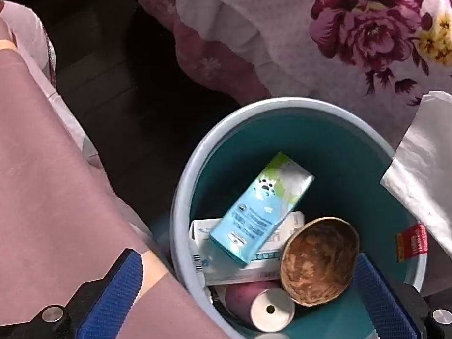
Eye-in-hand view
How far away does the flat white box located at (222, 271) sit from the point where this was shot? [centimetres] 30.5cm
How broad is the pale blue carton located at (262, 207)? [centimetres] 5.0cm
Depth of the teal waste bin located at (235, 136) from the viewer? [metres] 0.256m
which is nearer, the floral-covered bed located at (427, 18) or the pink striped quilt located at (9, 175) the pink striped quilt
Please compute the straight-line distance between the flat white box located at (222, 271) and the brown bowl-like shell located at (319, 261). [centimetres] 12.0cm
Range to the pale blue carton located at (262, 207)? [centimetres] 30.2cm
